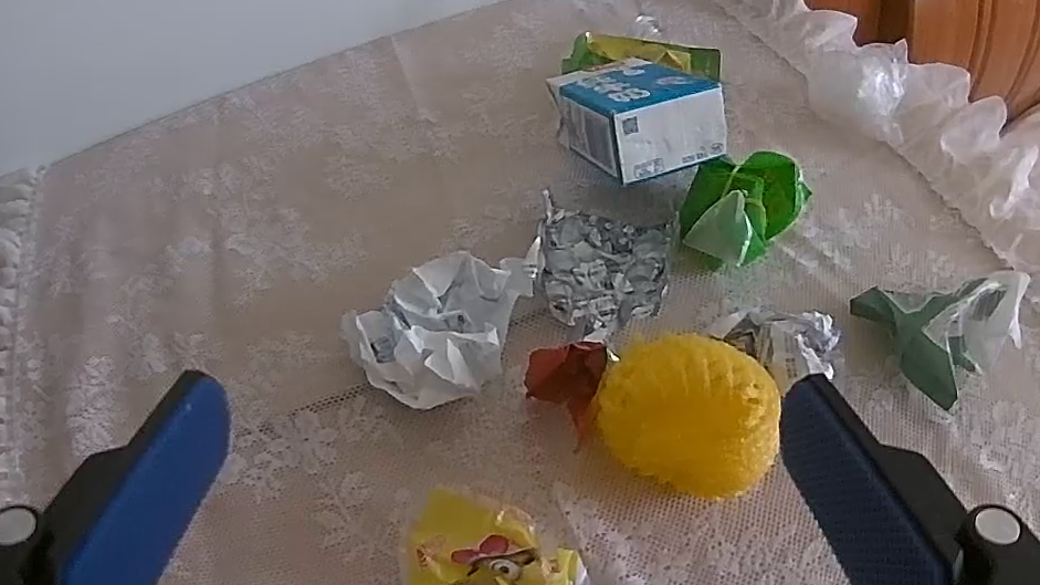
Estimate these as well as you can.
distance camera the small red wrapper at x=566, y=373 29.4 centimetres
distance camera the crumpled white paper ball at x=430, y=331 28.2 centimetres
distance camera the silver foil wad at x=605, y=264 35.5 centimetres
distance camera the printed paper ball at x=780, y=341 26.4 centimetres
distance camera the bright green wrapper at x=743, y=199 29.6 centimetres
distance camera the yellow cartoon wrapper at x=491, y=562 22.6 centimetres
